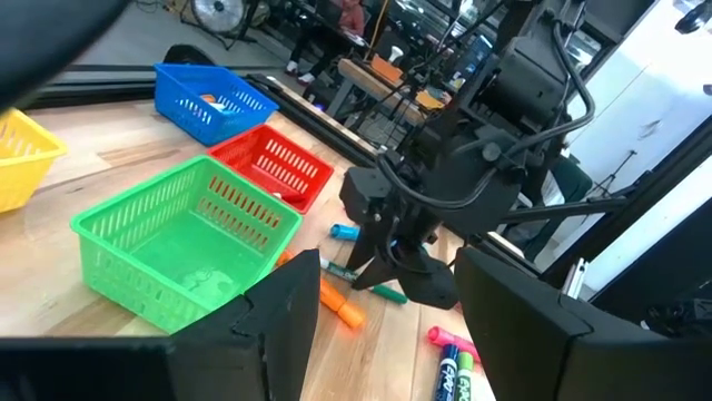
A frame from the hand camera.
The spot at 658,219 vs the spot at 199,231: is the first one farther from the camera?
Yep
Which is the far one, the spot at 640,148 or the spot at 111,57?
Checking the spot at 640,148 against the spot at 111,57, the farther from the camera turns out to be the spot at 640,148.
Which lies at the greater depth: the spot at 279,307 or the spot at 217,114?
Comparing the spot at 217,114 and the spot at 279,307, the more distant object is the spot at 217,114.
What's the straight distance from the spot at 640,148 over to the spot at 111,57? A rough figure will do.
Straight-line distance, the spot at 640,148 to the spot at 111,57: 4.6 metres.
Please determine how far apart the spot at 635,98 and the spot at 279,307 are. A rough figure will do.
The actual distance between the spot at 635,98 and the spot at 279,307 is close to 4.5 metres.
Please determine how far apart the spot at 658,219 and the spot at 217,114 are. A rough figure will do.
The spot at 217,114 lies at a distance from the spot at 658,219 of about 3.6 metres.
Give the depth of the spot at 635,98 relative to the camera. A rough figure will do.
The spot at 635,98 has a depth from the camera of 3.5 metres.
